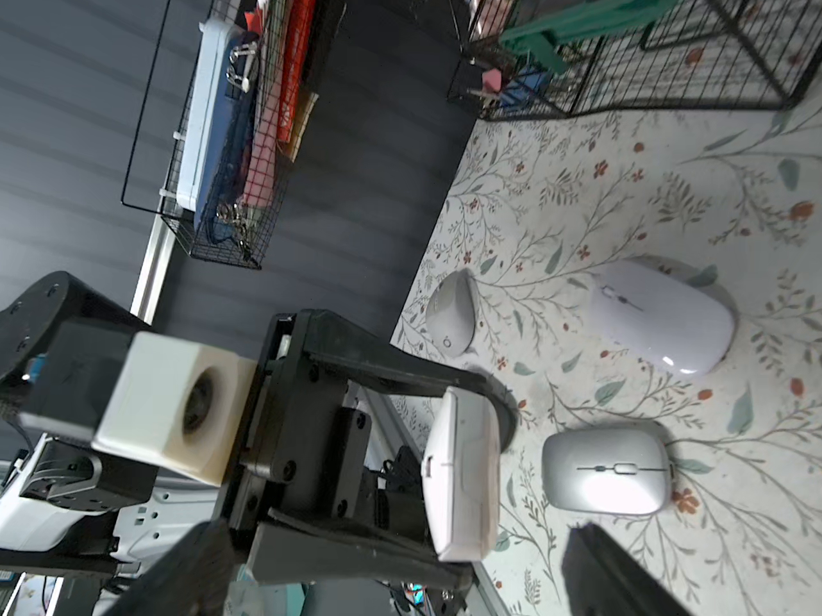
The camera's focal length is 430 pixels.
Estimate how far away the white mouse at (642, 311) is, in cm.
30.0
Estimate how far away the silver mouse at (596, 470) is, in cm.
33.0
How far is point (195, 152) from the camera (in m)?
0.492
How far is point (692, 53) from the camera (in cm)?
35.8
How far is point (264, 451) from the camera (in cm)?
17.7
